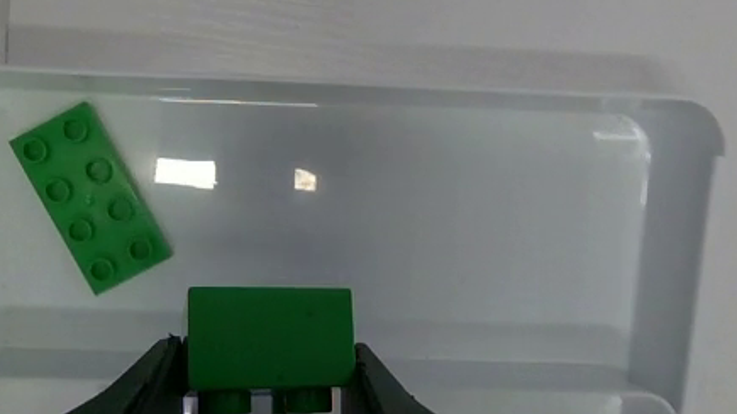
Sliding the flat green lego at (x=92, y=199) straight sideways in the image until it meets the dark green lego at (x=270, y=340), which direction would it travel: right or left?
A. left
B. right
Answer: B
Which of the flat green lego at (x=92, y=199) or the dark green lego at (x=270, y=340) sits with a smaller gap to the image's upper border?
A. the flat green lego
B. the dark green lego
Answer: A
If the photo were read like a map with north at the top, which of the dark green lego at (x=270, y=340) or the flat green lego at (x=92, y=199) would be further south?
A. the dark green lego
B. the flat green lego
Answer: A
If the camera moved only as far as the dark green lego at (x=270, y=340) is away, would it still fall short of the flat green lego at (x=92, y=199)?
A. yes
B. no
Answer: A
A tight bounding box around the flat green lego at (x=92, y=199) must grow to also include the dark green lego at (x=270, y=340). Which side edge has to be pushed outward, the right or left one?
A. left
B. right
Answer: B
